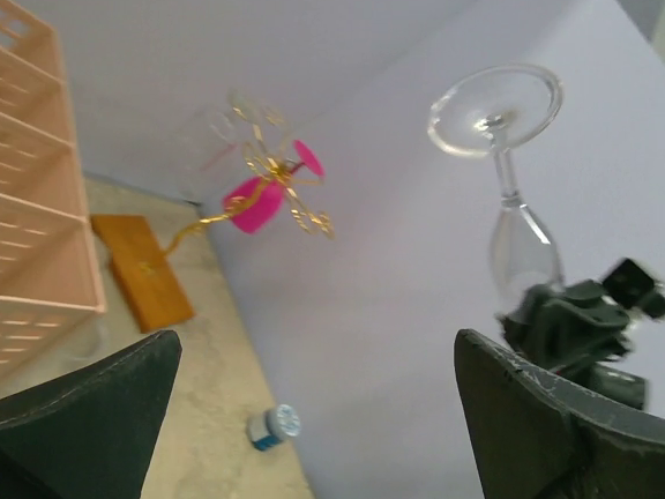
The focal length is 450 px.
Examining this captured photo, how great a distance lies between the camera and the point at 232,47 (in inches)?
28.79

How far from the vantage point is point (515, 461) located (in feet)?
0.32

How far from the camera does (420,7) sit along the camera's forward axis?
0.84m

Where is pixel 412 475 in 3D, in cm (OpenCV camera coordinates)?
(15.0, 42.3, 82.1)

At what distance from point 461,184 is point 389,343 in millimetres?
337

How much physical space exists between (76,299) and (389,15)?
2.400 feet

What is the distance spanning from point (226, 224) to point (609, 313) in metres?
0.83

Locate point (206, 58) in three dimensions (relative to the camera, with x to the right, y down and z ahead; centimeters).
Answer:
(-20.2, -30.5, 72.7)

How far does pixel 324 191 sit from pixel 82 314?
697 millimetres

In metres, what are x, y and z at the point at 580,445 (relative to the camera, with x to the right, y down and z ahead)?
(0.041, 0.032, 0.071)

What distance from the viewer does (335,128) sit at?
983mm

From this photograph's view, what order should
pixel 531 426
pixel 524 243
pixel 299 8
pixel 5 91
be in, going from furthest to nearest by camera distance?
pixel 299 8, pixel 5 91, pixel 524 243, pixel 531 426

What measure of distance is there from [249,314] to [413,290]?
1.214ft

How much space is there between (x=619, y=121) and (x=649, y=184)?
12.1cm

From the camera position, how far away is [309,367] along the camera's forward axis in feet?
3.04

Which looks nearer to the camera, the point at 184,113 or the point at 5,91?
the point at 5,91

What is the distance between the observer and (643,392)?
1.379ft

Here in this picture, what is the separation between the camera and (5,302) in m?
0.27

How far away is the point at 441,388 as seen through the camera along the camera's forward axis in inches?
32.35

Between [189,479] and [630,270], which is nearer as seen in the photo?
[630,270]

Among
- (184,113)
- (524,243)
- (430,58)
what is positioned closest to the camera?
(524,243)

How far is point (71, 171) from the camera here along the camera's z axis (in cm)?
38.0

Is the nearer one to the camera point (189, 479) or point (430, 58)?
point (189, 479)
